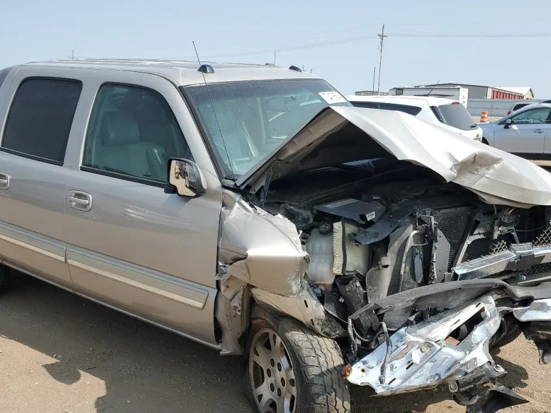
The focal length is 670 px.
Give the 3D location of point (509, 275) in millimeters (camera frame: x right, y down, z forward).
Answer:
(1317, 390, 3805)

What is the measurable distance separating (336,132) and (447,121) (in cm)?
916

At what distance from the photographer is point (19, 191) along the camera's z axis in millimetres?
4742

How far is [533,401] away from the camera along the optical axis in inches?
162

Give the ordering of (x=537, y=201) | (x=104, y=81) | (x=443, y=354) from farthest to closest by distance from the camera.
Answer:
(x=104, y=81)
(x=537, y=201)
(x=443, y=354)

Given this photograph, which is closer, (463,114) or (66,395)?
(66,395)

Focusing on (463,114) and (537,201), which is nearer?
(537,201)

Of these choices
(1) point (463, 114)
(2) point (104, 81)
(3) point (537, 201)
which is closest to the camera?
(3) point (537, 201)

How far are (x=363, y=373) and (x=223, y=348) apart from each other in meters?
0.95

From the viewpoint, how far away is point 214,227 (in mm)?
3594

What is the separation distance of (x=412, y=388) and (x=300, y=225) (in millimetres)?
1010

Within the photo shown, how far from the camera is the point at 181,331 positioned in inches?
157

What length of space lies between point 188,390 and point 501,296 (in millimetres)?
1986

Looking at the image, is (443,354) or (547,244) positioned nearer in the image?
(443,354)

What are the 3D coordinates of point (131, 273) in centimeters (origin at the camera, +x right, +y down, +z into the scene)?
(-89, 41, 407)

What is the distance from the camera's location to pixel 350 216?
11.4 ft

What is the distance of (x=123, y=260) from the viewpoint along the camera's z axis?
4.11 meters

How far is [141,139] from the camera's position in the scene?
416cm

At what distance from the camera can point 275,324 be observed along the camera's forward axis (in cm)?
348

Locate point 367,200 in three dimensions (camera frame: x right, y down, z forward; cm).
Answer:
(52, -3, 378)

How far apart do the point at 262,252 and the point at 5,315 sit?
3.12 m

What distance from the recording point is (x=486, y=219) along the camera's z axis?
12.5 ft

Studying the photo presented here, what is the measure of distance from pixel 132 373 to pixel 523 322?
2.47 meters
